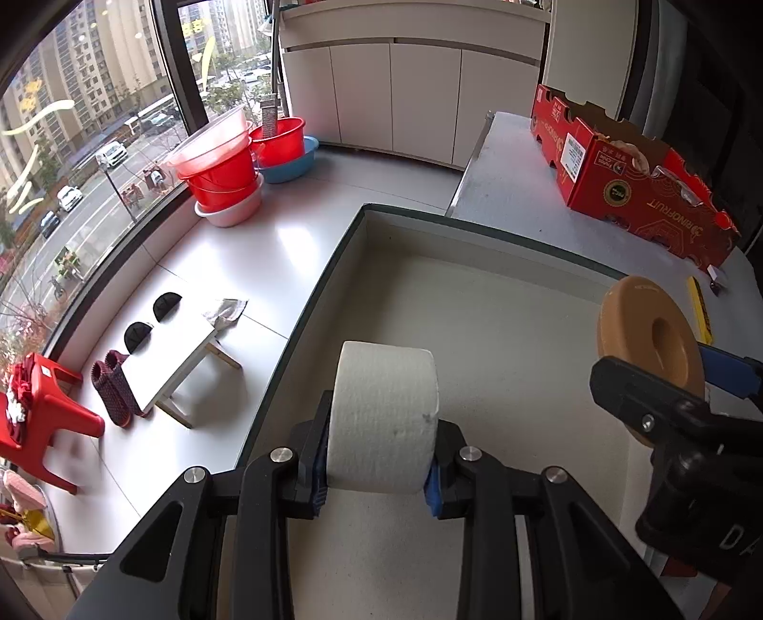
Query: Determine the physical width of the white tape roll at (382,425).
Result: Roughly 29 mm
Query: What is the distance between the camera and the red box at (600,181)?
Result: Roughly 194 mm
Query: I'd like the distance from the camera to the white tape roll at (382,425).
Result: Roughly 74 mm
